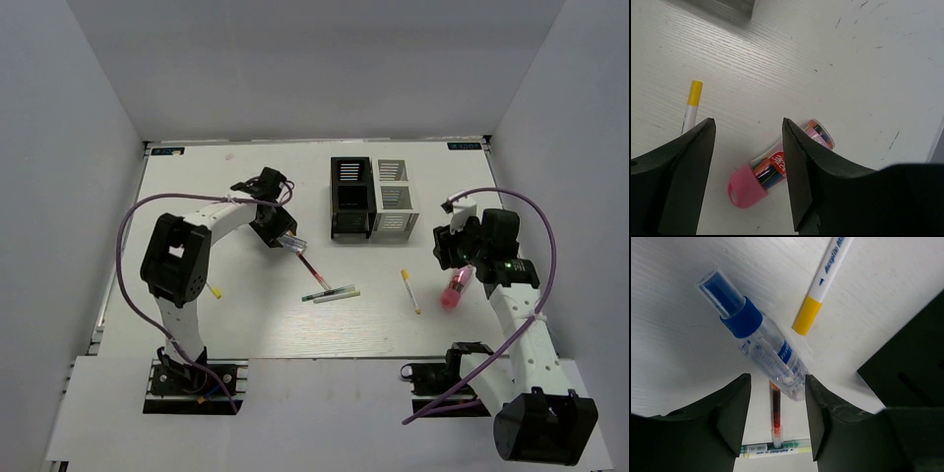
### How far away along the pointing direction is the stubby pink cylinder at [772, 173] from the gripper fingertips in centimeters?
1.3 cm

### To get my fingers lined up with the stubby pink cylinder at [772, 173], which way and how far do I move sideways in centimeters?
2.2 cm right

